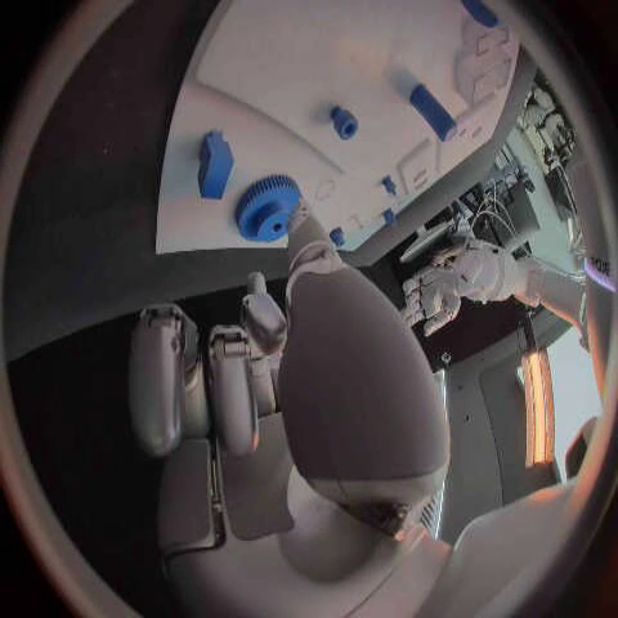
Which object, the point at column 155, row 237 or the point at column 149, row 283, has more distance to the camera?
point at column 149, row 283
Which object, the small blue block located at column 215, row 162 or the gear located at column 268, row 210, has more distance to the camera?
gear
Which object, the point at column 366, row 170 or the point at column 323, row 215, has more distance to the camera?
point at column 323, row 215
